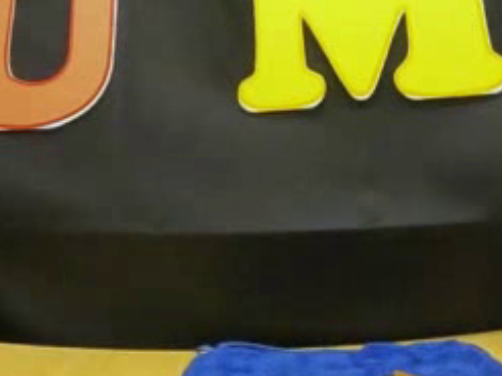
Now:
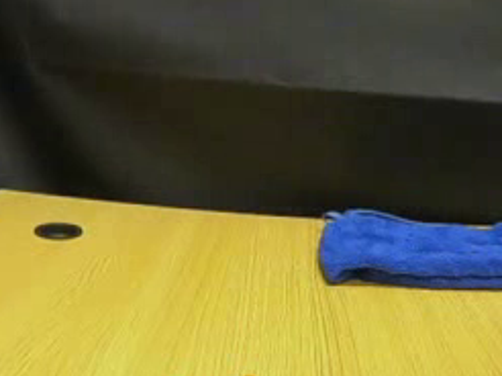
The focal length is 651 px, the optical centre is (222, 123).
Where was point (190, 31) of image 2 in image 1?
[66, 188]
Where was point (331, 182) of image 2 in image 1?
[211, 318]
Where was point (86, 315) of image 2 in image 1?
out of view
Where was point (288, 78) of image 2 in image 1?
[154, 221]
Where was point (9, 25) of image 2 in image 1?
out of view
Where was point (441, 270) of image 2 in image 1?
out of view
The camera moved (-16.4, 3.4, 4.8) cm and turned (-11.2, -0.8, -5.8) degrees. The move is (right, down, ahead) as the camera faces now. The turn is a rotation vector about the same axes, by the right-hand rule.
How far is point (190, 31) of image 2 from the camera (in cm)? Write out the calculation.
In image 1: (66, 188)
Lens distortion: too large to triangulate
Depth ≈ 82.9 cm
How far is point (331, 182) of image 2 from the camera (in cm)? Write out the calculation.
In image 1: (211, 318)
Lens distortion: too large to triangulate
Depth ≈ 80.8 cm
